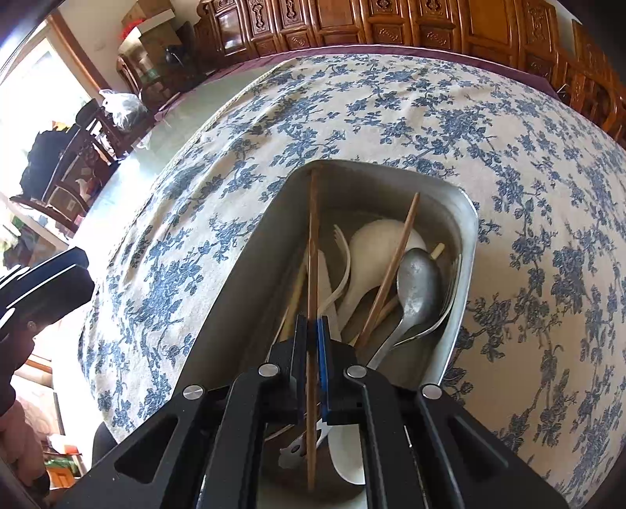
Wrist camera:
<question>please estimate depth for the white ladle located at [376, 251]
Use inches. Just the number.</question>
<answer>6.0</answer>
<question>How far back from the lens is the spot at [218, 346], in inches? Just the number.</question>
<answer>5.3</answer>
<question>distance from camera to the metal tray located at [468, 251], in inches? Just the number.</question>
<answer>4.4</answer>
